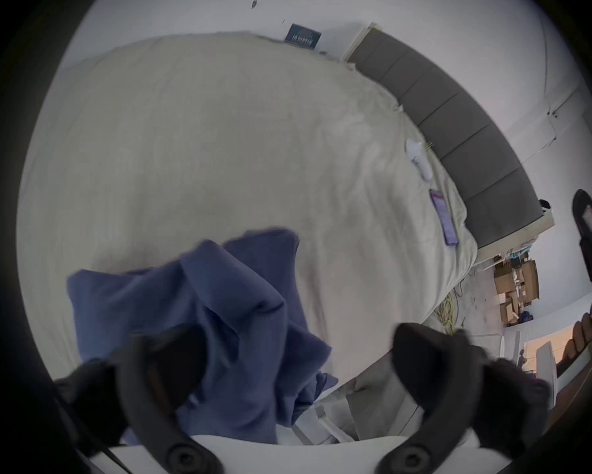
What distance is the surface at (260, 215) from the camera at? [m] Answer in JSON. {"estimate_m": 0.205}
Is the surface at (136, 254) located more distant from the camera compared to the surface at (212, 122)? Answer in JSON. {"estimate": false}
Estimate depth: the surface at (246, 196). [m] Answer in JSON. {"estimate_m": 0.204}
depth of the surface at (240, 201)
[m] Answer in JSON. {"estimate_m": 0.199}
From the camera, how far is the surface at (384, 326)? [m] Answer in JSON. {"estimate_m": 0.233}
